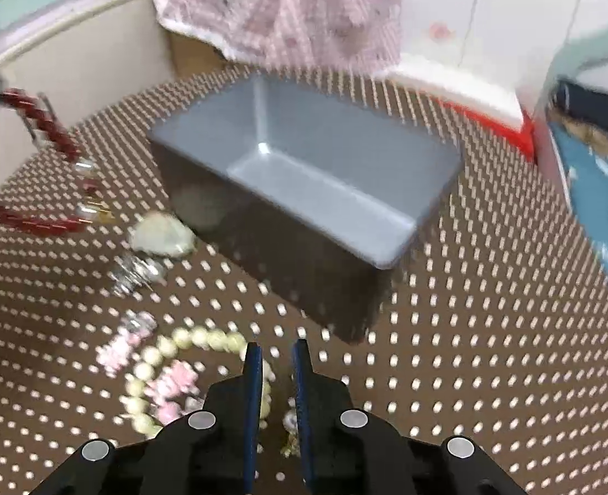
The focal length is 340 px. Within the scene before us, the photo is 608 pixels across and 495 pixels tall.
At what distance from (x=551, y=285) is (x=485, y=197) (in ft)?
0.282

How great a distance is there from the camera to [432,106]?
32.3 centimetres

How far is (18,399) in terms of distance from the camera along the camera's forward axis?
0.430 ft

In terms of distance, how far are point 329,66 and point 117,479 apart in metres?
1.000

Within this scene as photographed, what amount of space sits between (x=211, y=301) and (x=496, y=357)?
16.2 cm

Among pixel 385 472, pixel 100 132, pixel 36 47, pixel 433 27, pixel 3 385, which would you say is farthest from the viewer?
pixel 433 27

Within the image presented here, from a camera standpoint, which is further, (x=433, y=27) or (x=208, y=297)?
(x=433, y=27)

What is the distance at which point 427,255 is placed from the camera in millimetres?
203

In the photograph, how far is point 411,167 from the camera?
180 millimetres

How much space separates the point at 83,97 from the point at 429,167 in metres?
0.895

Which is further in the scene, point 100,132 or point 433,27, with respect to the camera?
point 433,27

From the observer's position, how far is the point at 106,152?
0.873 feet

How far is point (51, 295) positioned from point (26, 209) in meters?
0.114

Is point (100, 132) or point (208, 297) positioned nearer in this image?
point (208, 297)

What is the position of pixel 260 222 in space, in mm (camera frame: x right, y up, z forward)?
(-19, 11, 145)

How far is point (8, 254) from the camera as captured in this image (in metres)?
0.194

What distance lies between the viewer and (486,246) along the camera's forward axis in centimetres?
21.1

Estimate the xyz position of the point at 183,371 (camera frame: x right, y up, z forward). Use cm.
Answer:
(-5.8, -6.0, 15.2)

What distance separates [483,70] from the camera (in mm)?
1172

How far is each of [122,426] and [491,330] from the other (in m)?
0.205

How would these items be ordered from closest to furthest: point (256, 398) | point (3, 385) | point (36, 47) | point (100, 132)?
point (256, 398), point (3, 385), point (100, 132), point (36, 47)

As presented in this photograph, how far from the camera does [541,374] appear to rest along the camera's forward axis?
0.155 meters

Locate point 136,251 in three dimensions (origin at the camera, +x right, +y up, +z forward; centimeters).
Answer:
(-10.2, -0.1, 19.2)
